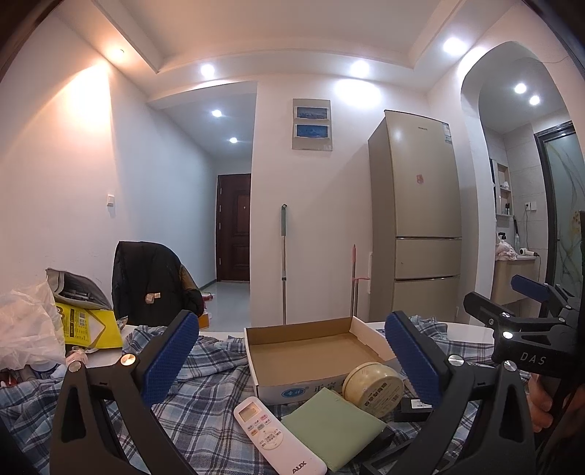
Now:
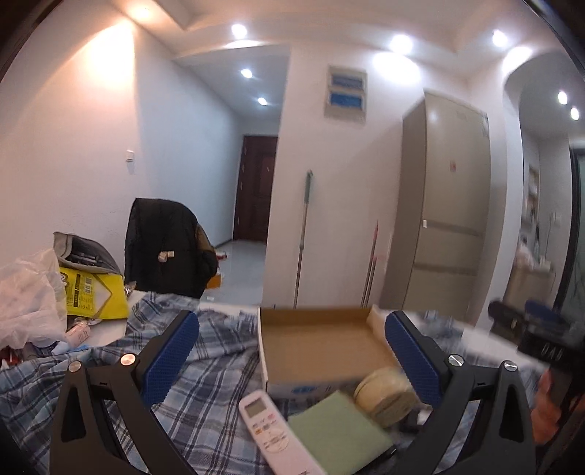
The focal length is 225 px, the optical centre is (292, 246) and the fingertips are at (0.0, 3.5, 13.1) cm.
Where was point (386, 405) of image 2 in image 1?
[373, 393]
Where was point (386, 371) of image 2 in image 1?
[370, 364]
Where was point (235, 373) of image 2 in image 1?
[228, 386]
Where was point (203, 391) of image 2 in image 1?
[199, 404]
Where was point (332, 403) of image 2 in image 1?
[321, 398]
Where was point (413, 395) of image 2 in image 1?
[399, 382]
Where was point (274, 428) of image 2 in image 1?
[268, 427]
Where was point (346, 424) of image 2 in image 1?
[337, 415]
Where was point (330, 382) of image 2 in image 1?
[318, 382]
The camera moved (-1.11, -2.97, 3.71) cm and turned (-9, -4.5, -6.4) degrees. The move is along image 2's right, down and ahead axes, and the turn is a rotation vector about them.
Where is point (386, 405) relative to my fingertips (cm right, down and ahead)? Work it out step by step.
In image 1: (373, 393)
Lens distortion: too large to triangulate
Depth by eye ≈ 18.3 cm
Right of the camera ≈ 10.2 cm
Down from the camera ≈ 17.1 cm
From the fingertips = (right, down, depth) − fingertips = (10.2, 17.1, 18.3) − (0.0, 3.5, 13.1) = (10.2, 13.6, 5.2) cm
Between the fingers? no
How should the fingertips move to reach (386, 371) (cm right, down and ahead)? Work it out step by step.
In image 1: (370, 364)
Lens distortion: too large to triangulate
Depth by eye ≈ 22.4 cm
Right of the camera ≈ 11.3 cm
Down from the camera ≈ 15.0 cm
From the fingertips = (right, down, depth) − fingertips = (11.3, 15.0, 22.4) − (0.0, 3.5, 13.1) = (11.3, 11.5, 9.3) cm
Between the fingers? no
